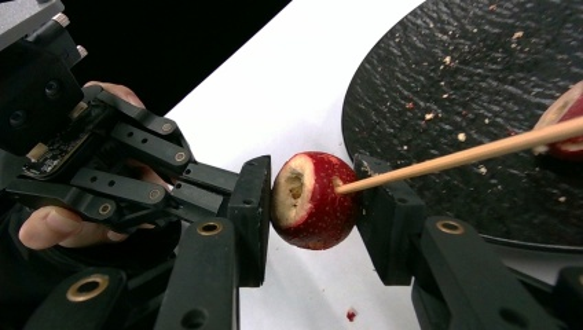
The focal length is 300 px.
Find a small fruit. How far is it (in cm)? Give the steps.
Pixel: (312, 200)
Edges: (314, 151), (314, 249)
Size in pixels = 249 − 151 = 98 px
Actual size ≈ 2.9 cm
Depth = focal length × actual size / size in pixels = 300 × 2.9 / 98 = 8.9 cm
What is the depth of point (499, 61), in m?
0.17
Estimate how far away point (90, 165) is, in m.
0.15
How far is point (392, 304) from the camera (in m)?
0.14
